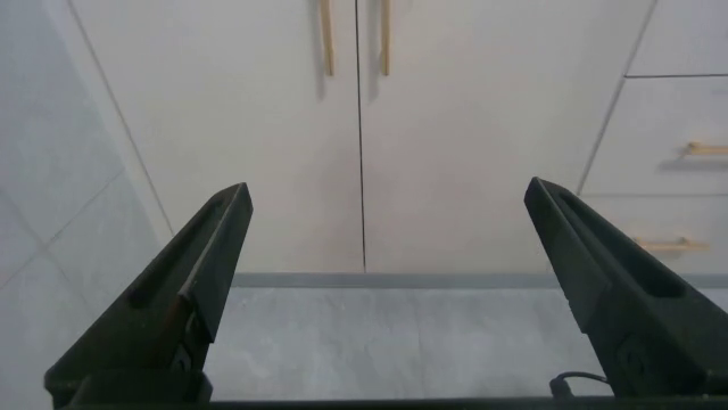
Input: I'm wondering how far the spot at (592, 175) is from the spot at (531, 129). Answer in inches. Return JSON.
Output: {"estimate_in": 6.9}
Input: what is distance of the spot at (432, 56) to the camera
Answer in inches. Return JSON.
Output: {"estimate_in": 22.5}
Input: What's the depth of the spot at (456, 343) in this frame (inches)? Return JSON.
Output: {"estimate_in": 33.7}
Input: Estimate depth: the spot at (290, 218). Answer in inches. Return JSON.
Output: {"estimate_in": 30.6}
